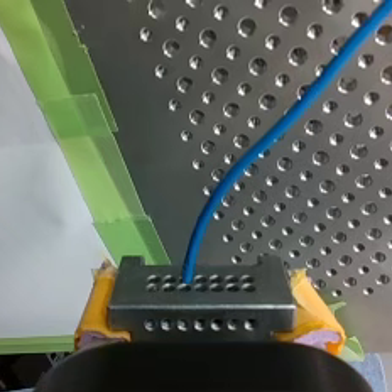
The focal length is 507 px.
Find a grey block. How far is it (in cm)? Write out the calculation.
Position in the image: (203, 293)
Endpoints: (112, 298), (293, 298)
Span in pixels = 293 − 112 = 181 px
Actual span ≈ 4.3 cm
Depth = focal length × actual span / span in pixels = 507 × 4.3 / 181 = 12.0 cm
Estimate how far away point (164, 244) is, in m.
0.357
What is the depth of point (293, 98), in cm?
26.6
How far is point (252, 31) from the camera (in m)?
0.249
